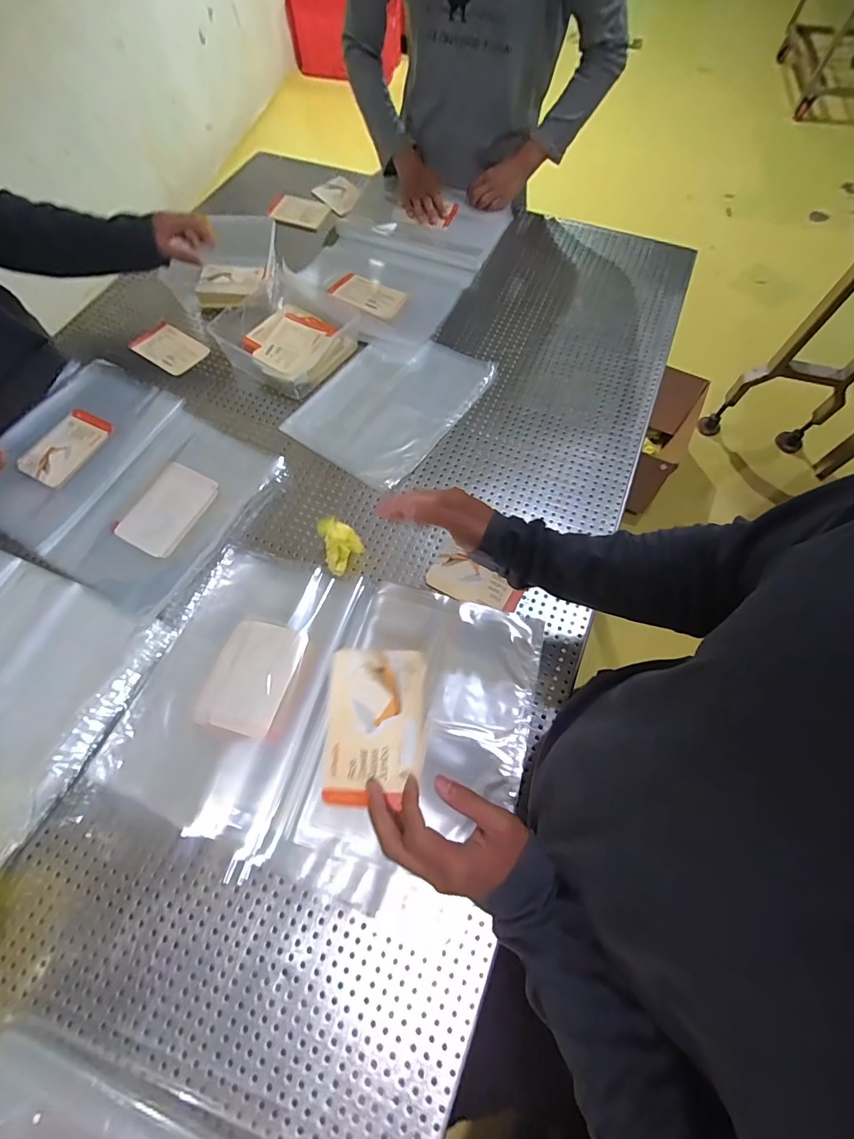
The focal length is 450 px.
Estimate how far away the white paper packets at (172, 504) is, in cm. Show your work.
Edges: (197, 471), (136, 548)
Actual size ~ 14.9 cm
Size in the image = sqrt((197 - 136)**2 + (548 - 471)**2) = 98 px
Distance from the camera = focal length * actual size / size in the image = 450 * 14.9 / 98 = 68.4 cm
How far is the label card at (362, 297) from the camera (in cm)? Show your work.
Edges: (334, 281), (400, 310)
Actual size ~ 14.0 cm
Size in the image = sqrt((400 - 334)**2 + (310 - 281)**2) = 72 px
Distance from the camera = focal length * actual size / size in the image = 450 * 14.0 / 72 = 87.5 cm
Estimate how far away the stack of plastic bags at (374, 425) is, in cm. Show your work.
Edges: (280, 430), (494, 366)
Actual size ~ 38.3 cm
Size in the image = sqrt((494 - 280)**2 + (430 - 366)**2) = 223 px
Distance from the camera = focal length * actual size / size in the image = 450 * 38.3 / 223 = 77.3 cm
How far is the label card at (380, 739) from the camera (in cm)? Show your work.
Edges: (376, 651), (364, 807)
Actual size ~ 13.7 cm
Size in the image = sqrt((376 - 364)**2 + (807 - 651)**2) = 156 px
Distance from the camera = focal length * actual size / size in the image = 450 * 13.7 / 156 = 39.5 cm
